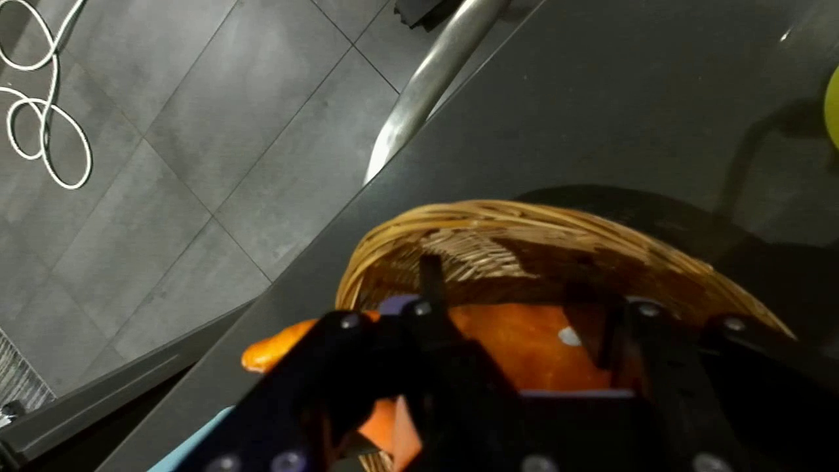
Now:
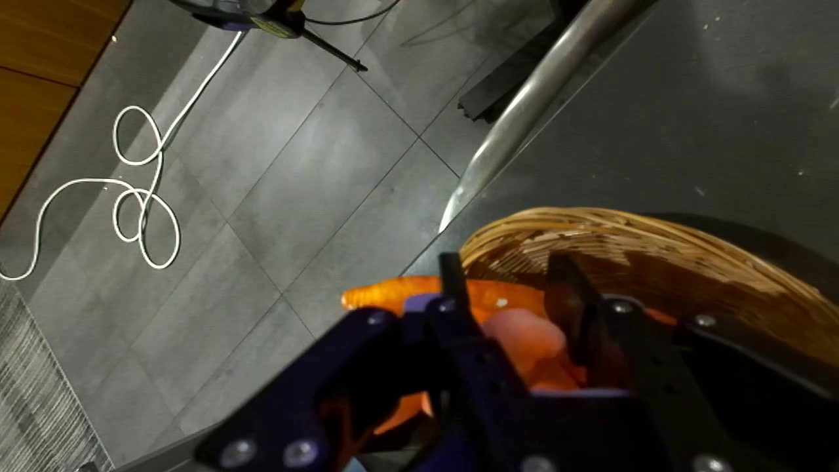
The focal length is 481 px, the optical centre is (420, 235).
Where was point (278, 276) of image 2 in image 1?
[207, 197]
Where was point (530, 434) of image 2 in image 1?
on the gripper
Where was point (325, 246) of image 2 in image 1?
[256, 165]
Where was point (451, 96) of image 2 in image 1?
[386, 1]
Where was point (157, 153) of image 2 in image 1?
[51, 56]
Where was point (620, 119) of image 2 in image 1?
[558, 69]
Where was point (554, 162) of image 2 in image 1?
[487, 114]
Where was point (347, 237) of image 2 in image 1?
[280, 155]
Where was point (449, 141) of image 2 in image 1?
[386, 51]
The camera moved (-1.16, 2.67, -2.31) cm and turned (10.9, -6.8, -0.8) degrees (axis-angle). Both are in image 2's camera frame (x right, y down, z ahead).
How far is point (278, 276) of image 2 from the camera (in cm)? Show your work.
Same point in image 1: (207, 197)
Lens distortion: small
Without the rotation = (207, 197) rotated by (-10.9, 6.8, 0.8) degrees = (272, 286)
Shift in y = 286 − 276 = 10 px
Pixels from centre = 286 − 235 = 51 px
Depth = (focal length × move down − pixels from centre × move ahead) ÷ shift = (481 × 2.67 − 51 × (-2.31)) ÷ 10 = (1284.27 − (-117.81)) ÷ 10 = 1402.08 ÷ 10 = 140.2 cm
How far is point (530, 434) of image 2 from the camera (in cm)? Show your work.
Same point in image 1: it moves with the camera, so can't triangulate
Estimated depth ≈ 7.5 cm
